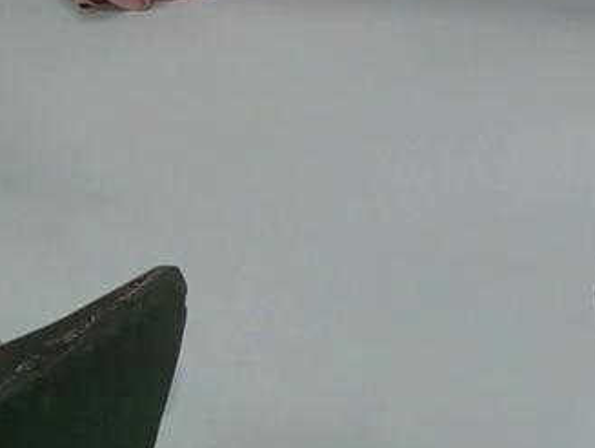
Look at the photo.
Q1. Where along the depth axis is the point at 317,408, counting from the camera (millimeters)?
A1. about 409 mm

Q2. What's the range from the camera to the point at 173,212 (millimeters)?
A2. about 494 mm

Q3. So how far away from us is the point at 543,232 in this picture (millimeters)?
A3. about 407 mm

